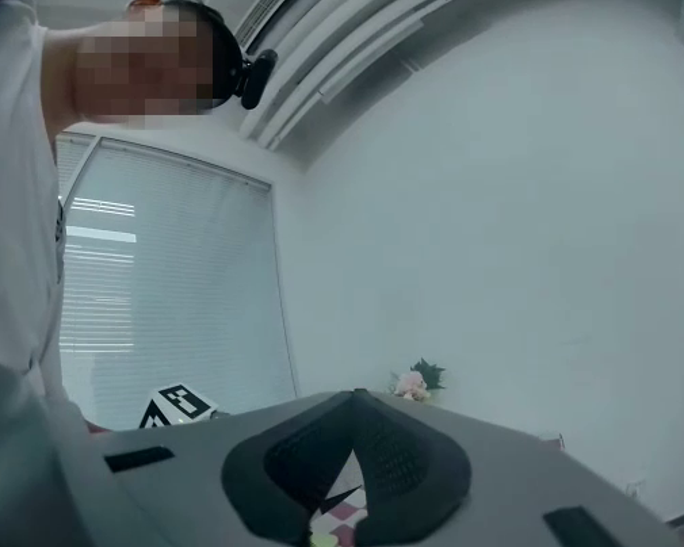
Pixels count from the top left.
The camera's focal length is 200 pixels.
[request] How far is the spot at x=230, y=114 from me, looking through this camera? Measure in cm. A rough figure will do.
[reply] 122cm
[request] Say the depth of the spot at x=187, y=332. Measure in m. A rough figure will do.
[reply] 0.69m
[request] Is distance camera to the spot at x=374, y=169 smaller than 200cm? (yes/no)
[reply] Yes
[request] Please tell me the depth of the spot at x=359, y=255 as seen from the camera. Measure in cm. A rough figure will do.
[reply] 104cm
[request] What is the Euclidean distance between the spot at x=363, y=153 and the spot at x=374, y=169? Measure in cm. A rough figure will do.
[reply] 17cm
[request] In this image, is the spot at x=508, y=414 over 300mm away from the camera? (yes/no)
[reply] Yes
